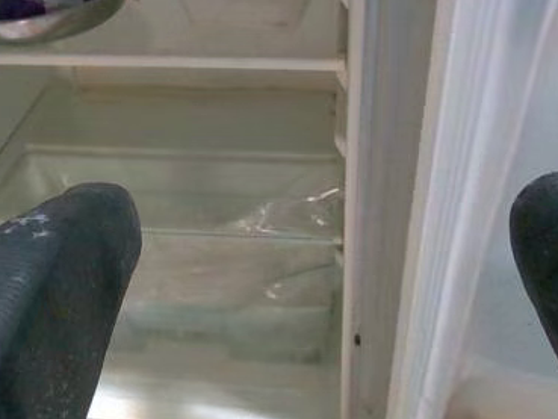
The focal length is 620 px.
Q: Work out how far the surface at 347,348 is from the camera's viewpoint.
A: 46.3 centimeters.
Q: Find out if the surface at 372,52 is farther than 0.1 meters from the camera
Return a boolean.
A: True
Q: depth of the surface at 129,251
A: 10.1 centimeters from the camera.
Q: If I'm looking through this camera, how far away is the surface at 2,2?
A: 45.8 centimeters from the camera.
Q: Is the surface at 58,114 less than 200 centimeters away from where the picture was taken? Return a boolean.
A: True
